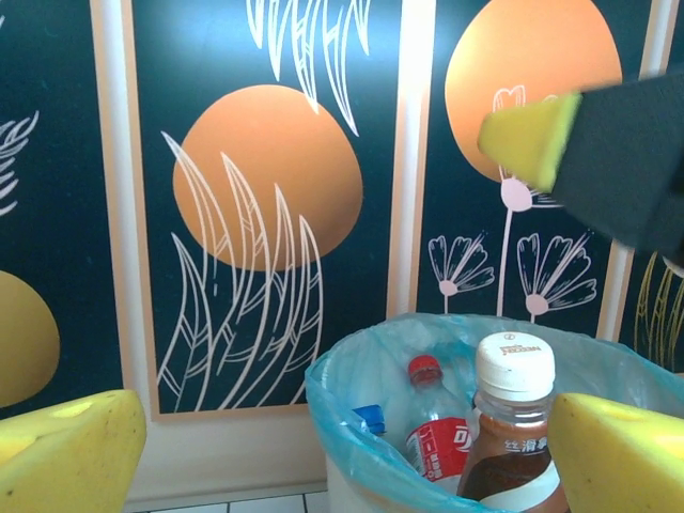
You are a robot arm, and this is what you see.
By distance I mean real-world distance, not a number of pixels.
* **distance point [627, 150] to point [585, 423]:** 9.6 cm
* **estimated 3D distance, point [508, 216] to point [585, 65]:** 22.5 cm
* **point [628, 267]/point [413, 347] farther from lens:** point [628, 267]
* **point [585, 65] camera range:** 56.7 cm
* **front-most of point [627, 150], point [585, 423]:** point [585, 423]
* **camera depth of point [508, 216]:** 59.4 cm
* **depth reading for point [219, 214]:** 52.1 cm
